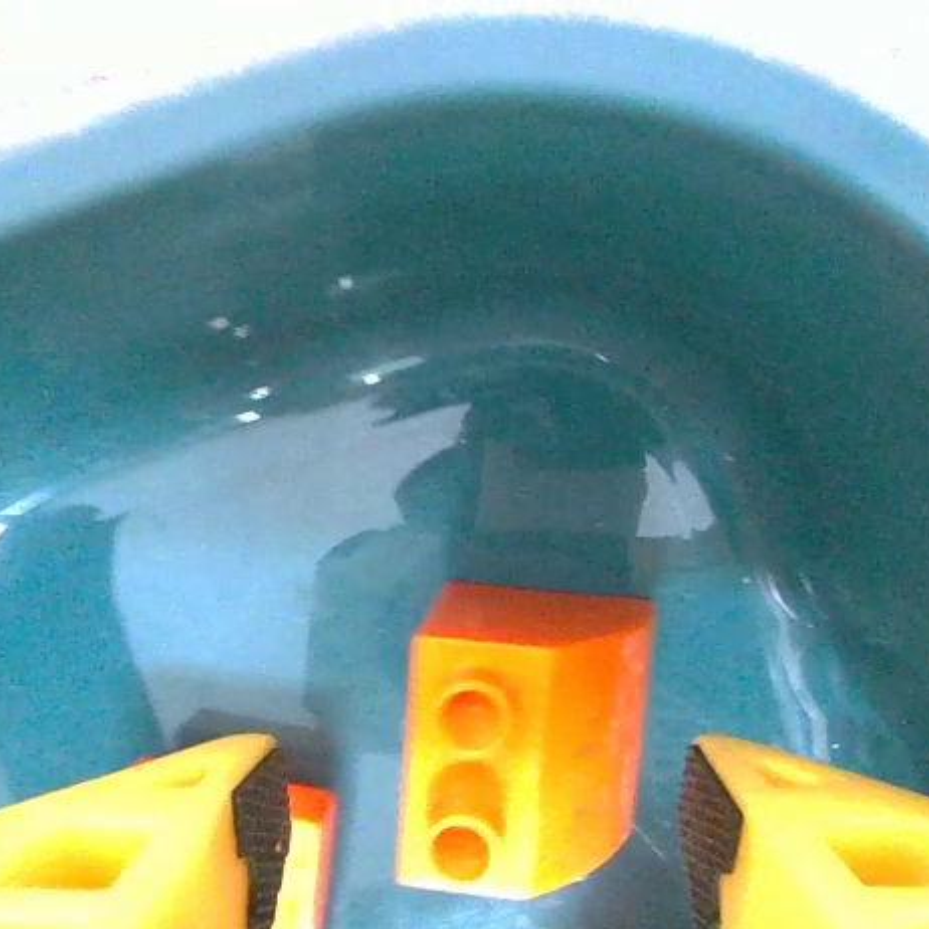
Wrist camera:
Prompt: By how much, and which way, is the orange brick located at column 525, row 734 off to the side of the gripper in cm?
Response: 0.5 centimeters to the right

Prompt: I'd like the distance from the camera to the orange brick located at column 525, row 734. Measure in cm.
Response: ~9.1 centimeters

